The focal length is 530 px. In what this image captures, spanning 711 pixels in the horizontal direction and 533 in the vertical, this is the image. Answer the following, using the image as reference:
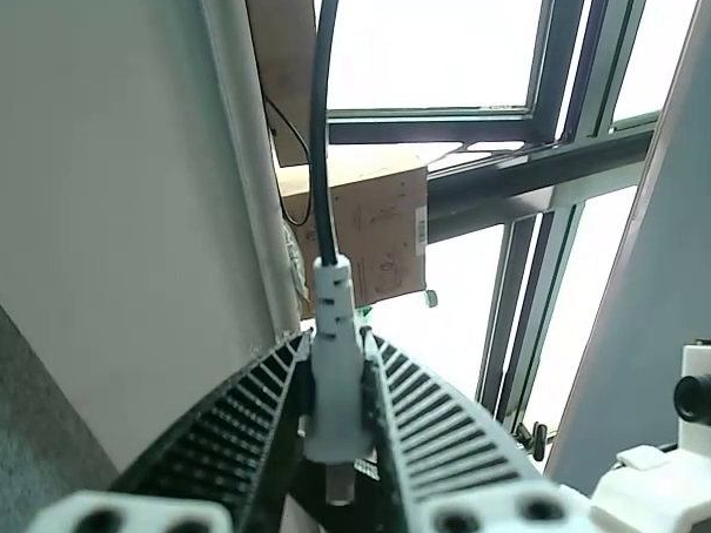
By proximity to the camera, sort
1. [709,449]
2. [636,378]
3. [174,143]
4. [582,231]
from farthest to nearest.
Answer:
1. [582,231]
2. [636,378]
3. [174,143]
4. [709,449]

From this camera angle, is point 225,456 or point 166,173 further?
point 166,173

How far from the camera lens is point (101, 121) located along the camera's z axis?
16.43 inches

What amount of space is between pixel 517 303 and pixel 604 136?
46.5 cm

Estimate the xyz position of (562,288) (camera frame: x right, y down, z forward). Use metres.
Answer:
(0.521, 0.055, 1.343)

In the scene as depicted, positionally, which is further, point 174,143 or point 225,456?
point 174,143

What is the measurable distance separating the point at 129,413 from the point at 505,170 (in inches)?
28.96

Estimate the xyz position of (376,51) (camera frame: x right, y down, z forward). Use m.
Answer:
(0.040, -0.411, 1.020)

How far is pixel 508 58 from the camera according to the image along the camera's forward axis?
3.637 ft

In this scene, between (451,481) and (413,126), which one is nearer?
(451,481)

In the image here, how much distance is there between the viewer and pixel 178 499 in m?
0.08

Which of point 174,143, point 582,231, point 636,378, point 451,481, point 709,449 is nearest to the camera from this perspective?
point 451,481

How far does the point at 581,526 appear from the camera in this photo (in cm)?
7.2

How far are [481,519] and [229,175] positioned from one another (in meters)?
0.43

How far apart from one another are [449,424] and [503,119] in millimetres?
1131

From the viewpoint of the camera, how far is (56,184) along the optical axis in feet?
1.45

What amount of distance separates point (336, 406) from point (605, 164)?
3.680ft

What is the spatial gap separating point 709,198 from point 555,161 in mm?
603

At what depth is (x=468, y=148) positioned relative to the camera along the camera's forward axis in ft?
3.71

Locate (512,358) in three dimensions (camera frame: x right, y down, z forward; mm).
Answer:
(460, 269, 1550)

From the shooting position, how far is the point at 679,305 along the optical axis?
0.53 meters

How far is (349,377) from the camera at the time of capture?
12.1cm

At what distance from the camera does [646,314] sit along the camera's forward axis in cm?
57.3
